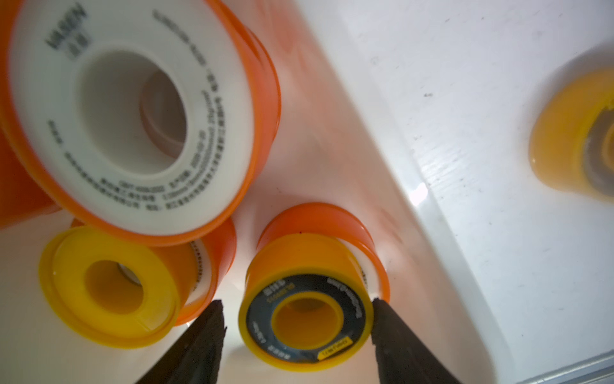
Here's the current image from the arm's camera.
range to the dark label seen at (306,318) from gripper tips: 3 mm
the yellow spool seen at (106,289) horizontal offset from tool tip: 88 mm left
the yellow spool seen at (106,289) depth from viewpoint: 96 mm
